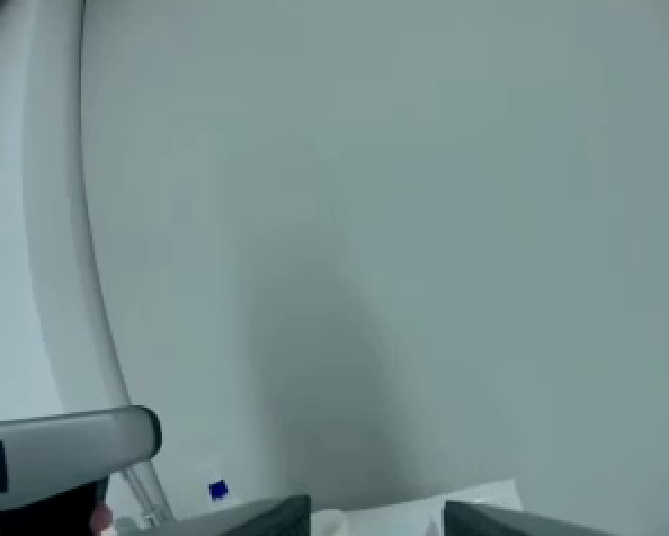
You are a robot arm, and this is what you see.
Report the depth value at point (429, 154). Give it in m. Answer in JSON.
=> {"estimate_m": 0.519}
Report the depth value at point (420, 471). Give it in m. Answer in JSON.
=> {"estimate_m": 0.473}
Report the depth value at point (354, 404). Give it in m. Answer in JSON.
=> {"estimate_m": 0.517}
Report the depth value at point (104, 239). Give it in m. Answer in JSON.
=> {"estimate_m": 0.736}
Report the depth value at point (336, 483). Give it in m. Answer in JSON.
=> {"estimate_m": 0.512}
